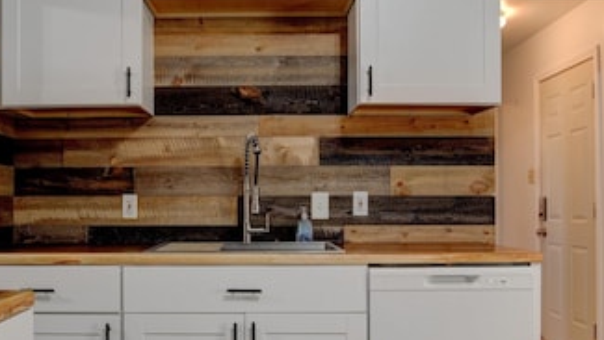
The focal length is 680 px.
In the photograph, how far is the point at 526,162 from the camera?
18.8ft

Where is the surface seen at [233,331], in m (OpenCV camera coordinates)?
(-0.25, 0.59, 2.45)

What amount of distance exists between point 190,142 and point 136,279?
870 mm

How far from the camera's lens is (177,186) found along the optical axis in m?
3.12

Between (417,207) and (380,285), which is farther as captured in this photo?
(417,207)

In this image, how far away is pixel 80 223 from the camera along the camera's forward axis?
3095mm

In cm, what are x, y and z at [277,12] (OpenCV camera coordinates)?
(-11, -71, 310)

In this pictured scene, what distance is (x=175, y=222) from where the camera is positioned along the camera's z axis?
311cm

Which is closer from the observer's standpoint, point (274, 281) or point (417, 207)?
point (274, 281)

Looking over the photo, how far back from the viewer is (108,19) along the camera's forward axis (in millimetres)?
2768

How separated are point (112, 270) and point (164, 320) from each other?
0.27 m

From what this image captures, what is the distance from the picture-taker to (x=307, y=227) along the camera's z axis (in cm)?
301

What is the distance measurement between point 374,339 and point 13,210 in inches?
69.4

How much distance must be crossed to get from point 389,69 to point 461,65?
29 cm

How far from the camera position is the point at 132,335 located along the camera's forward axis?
2.43 metres

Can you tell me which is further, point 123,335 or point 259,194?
point 259,194

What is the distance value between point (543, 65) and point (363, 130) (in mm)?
2862

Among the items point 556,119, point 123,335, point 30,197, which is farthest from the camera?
point 556,119

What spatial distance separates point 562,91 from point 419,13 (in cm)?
270

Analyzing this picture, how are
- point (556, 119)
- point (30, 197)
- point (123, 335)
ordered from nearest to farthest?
point (123, 335)
point (30, 197)
point (556, 119)

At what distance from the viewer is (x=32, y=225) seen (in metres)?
3.08

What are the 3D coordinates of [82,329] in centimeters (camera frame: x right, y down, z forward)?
(-81, 59, 242)

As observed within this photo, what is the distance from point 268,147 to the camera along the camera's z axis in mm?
3142
